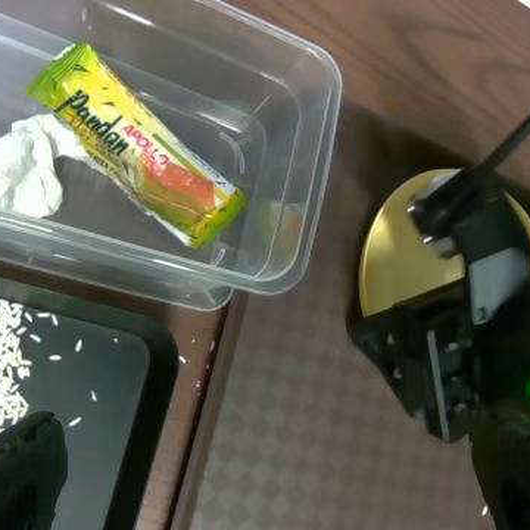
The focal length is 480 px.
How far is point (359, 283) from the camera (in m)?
0.346
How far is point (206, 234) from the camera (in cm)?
30.2
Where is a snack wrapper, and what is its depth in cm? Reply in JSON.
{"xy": [168, 181], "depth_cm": 29.7}
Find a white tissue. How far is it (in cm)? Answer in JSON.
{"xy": [8, 178], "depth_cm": 24.6}
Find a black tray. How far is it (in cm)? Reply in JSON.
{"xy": [125, 367], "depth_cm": 28.8}
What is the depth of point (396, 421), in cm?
34.8
